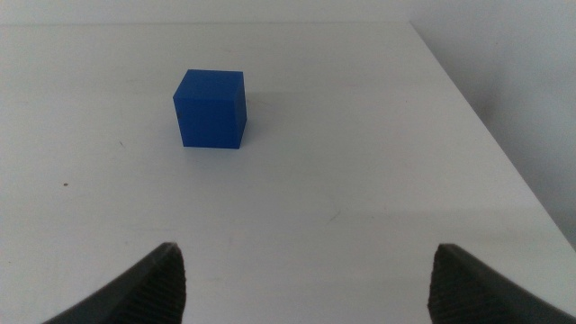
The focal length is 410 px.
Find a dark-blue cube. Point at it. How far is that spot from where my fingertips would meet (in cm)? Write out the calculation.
Where the fingertips would meet: pixel (307, 273), depth ≈ 11.9 cm
Dark-blue cube: pixel (209, 95), depth ≈ 33.9 cm
Forward = object depth - fingertip depth = 33.9 - 11.9 = 22.0 cm
Right of the fingertips ≈ -6.8 cm
Down from the fingertips ≈ -8.9 cm
Straight-line distance = √(forward² + right² + down²) = √(22.0² + (-6.8)² + (-8.9)²) = 24.7 cm
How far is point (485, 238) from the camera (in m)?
0.286
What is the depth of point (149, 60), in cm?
51.1
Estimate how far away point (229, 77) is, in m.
0.365
